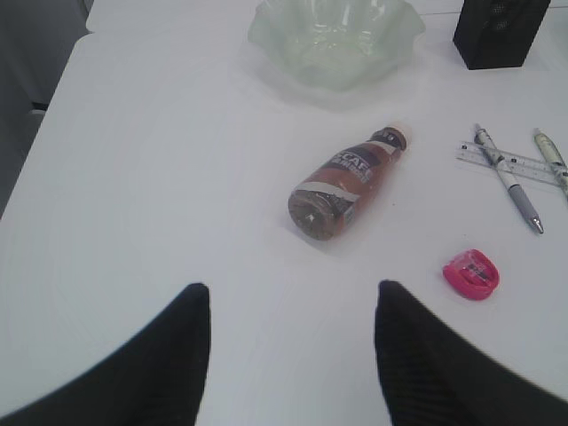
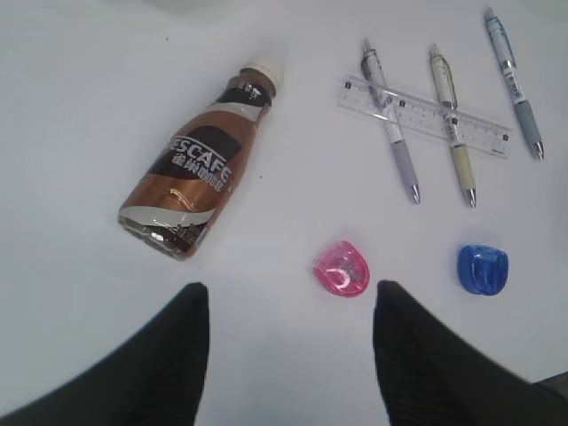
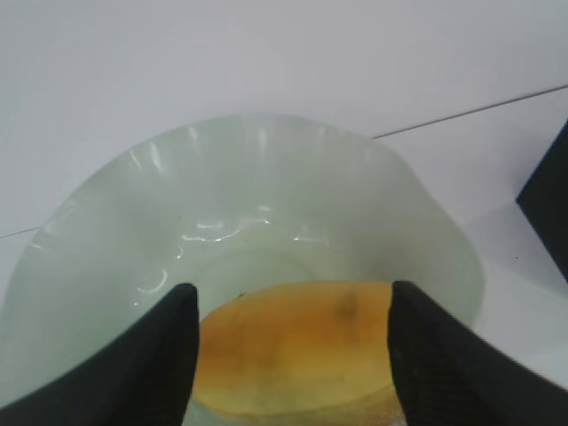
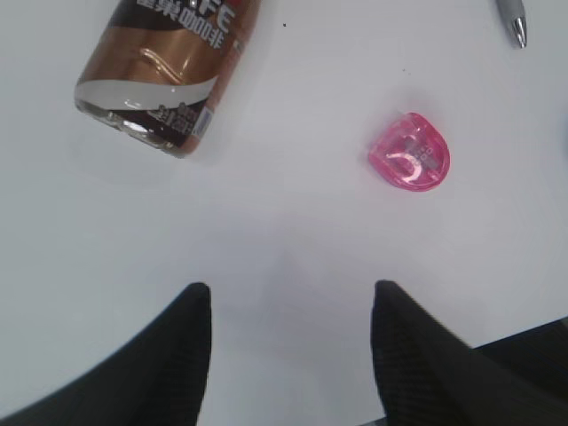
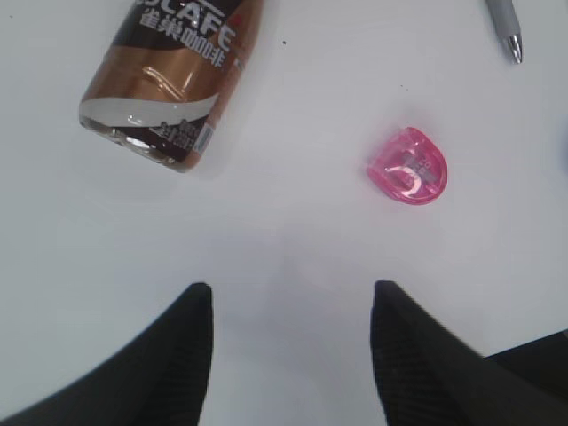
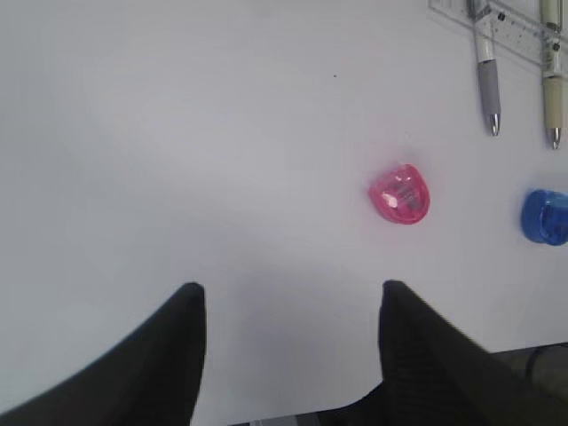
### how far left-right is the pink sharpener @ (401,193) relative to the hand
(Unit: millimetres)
80 right

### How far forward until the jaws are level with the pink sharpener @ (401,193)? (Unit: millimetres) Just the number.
192

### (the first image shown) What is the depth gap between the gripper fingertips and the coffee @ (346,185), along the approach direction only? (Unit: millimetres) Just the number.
262

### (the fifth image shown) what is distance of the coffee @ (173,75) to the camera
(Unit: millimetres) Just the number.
183

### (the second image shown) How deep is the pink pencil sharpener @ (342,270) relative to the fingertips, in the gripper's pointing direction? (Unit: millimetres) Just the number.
196

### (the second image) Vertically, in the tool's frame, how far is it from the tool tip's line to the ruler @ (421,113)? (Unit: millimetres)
5 up

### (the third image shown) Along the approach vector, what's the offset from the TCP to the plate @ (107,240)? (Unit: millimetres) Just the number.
105

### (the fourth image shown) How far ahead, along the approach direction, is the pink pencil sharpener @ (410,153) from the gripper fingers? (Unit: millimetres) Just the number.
132

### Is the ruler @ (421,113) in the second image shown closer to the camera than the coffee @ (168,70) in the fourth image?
No.

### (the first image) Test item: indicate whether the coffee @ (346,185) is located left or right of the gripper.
right

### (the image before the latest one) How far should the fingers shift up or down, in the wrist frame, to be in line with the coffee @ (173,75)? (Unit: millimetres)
55 up

